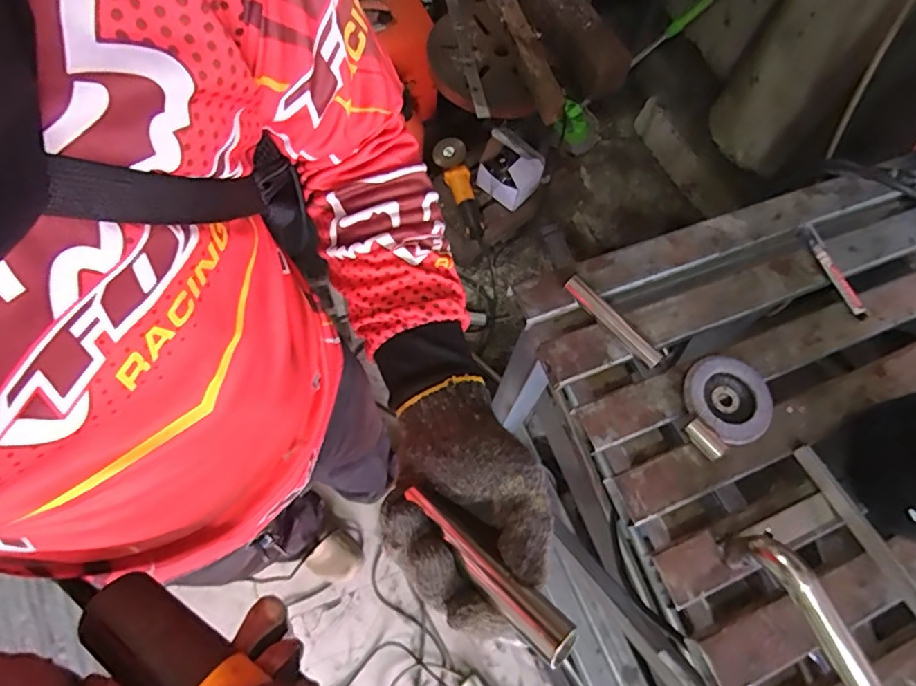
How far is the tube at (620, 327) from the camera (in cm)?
58.0
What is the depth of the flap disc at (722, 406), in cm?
55.4
